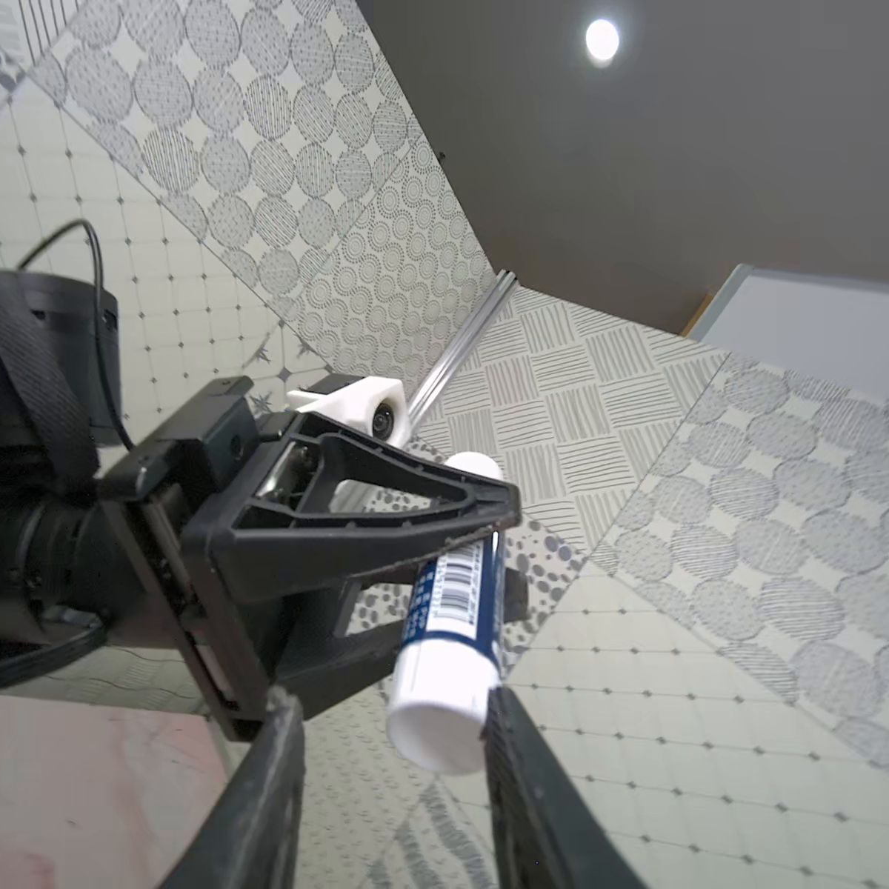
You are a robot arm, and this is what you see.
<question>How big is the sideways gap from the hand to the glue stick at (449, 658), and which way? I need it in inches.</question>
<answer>right: 0.5 inches</answer>
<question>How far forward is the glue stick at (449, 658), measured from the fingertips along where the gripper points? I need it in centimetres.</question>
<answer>1.2 centimetres</answer>
